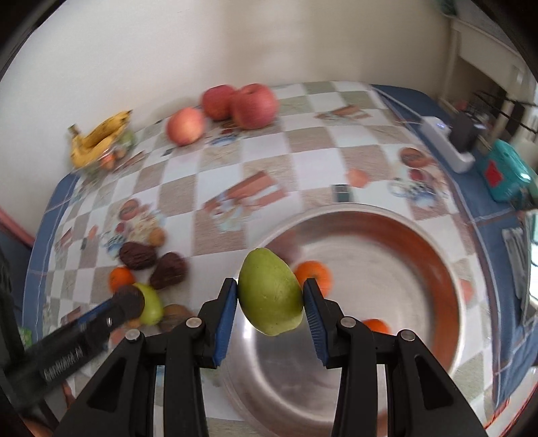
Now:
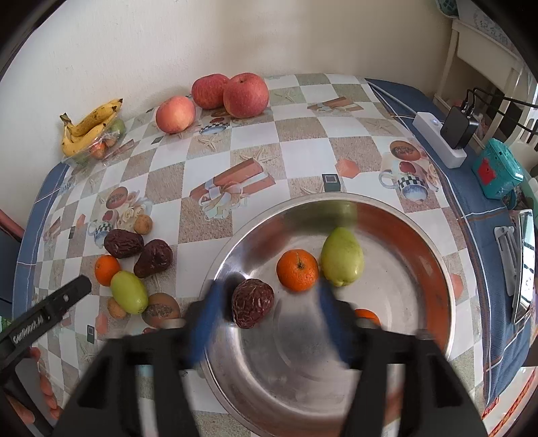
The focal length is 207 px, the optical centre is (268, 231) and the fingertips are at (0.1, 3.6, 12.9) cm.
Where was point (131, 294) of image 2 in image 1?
[146, 305]
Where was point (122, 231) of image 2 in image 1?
[136, 244]
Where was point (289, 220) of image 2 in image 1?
[301, 232]
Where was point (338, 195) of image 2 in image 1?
[349, 206]
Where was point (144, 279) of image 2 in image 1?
[159, 290]
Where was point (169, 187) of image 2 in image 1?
[181, 199]
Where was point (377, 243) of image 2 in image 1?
[388, 252]
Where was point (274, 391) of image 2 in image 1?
[287, 399]
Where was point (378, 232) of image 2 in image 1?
[389, 241]
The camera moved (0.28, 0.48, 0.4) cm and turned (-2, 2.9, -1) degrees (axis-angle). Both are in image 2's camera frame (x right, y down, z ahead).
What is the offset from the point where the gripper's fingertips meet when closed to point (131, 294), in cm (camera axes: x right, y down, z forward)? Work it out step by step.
Match in image 1: (146, 305)
Lens distortion: too large to triangulate
Estimated depth ≈ 16.6 cm
Right of the camera ≈ -13.7 cm
Down from the camera ≈ 6.3 cm
Offset = (right, down, depth) − fingertips = (-13.7, 6.3, 16.6) − (0.1, 3.6, 12.9) = (-13.8, 2.7, 3.7) cm
Between the fingers? no
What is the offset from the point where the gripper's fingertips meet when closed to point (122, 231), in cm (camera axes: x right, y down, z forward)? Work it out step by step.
Match in image 1: (136, 244)
Lens distortion: too large to triangulate
Estimated depth ≈ 20.6 cm
Right of the camera ≈ -17.7 cm
Down from the camera ≈ 0.0 cm
Offset = (right, down, depth) − fingertips = (-17.7, 0.0, 20.6) − (0.1, 3.6, 12.9) = (-17.8, -3.6, 7.7) cm
Between the fingers? no
